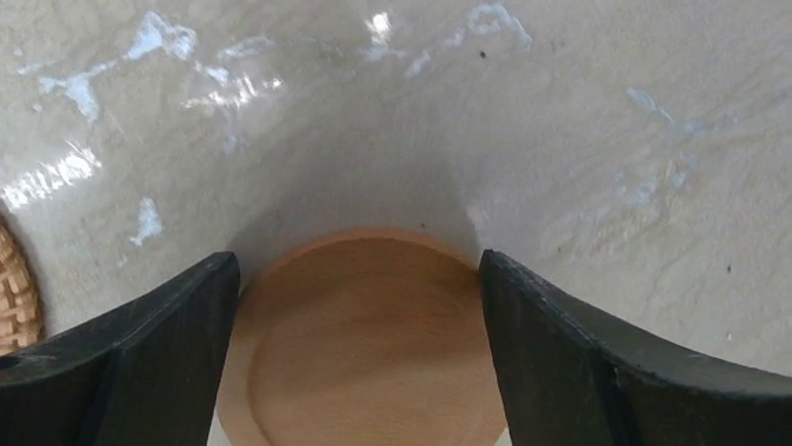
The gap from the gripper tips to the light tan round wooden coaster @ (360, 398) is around 4 centimetres.
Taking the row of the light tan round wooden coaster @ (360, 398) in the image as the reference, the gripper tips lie above it.
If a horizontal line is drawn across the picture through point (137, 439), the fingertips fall above it.
